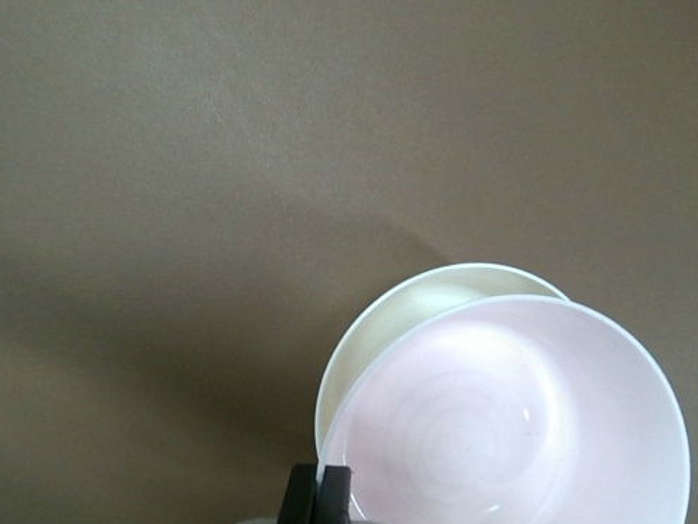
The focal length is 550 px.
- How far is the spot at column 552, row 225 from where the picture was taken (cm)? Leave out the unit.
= 25.8
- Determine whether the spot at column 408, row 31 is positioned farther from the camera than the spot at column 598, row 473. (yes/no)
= Yes.
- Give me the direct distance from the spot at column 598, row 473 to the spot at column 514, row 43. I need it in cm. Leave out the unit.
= 18.2
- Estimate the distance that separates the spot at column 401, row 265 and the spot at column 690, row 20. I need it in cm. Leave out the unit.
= 18.0
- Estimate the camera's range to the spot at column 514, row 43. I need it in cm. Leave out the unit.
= 24.7
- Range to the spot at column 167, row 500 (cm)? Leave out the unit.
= 23.7
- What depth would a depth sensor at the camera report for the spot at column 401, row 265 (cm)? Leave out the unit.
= 24.7
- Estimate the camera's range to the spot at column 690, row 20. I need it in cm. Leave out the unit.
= 26.1
